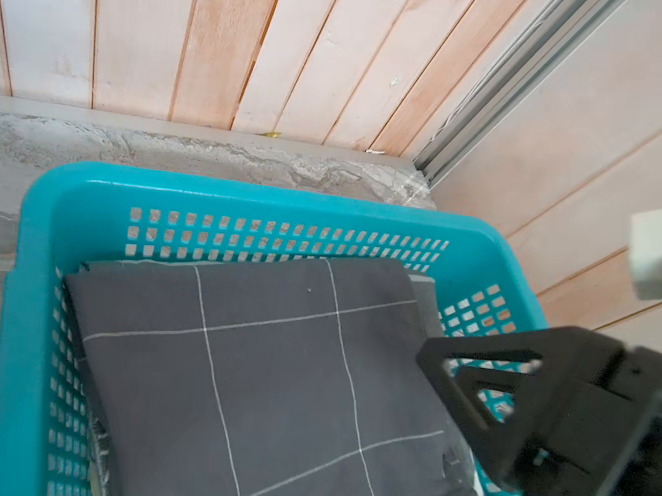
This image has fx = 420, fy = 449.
Question: checking depth order, the surface at [349, 27] or the surface at [47, 469] nearer the camera? Reply in plain English.
Answer: Should be the surface at [47, 469].

Question: Could you estimate how far the surface at [407, 472] is from the camera? Roughly is fine. Reply in plain English.
Answer: Around 254 mm.

Question: Can you tell how much farther the camera is from the surface at [423, 49] than from the surface at [67, 330]? Roughly is fine. Reply in plain English.
Answer: It's 252 mm farther away.

Question: Does the camera see the surface at [636, 396] from a shorter distance than the surface at [329, 399]? Yes or no?
Answer: yes

Question: How far is the surface at [47, 469] to the surface at [349, 27]? Roughly is fine. Reply in plain English.
Answer: Approximately 384 mm.

Question: How far is the surface at [329, 399] from the surface at [407, 472]? Roughly is fine. Reply in plain English.
Answer: Around 67 mm, point to point.

